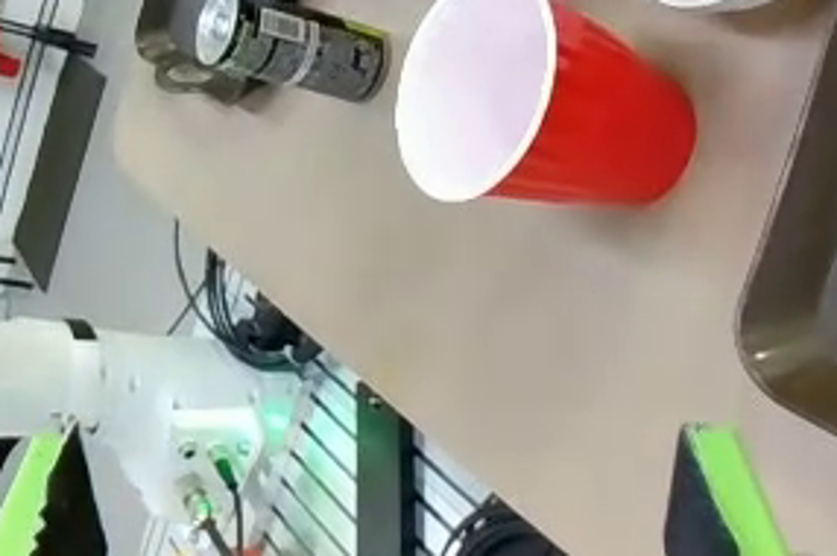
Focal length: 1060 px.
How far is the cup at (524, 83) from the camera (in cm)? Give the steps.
Real size ≈ 12.6 cm
Edge pixels: (402, 81), (683, 87)
Size in pixels = √((683 - 402)² + (87 - 81)²) = 281 px
Depth = focal length · real size / size in pixels = 1060 · 12.6 / 281 = 47.5 cm
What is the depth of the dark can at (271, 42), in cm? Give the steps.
Real size ≈ 12.1 cm
Edge pixels: (199, 20), (381, 76)
Size in pixels = √((381 - 199)² + (76 - 20)²) = 190 px
Depth = focal length · real size / size in pixels = 1060 · 12.1 / 190 = 67.5 cm
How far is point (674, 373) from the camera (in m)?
0.443
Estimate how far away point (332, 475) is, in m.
0.888
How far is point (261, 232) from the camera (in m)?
0.779
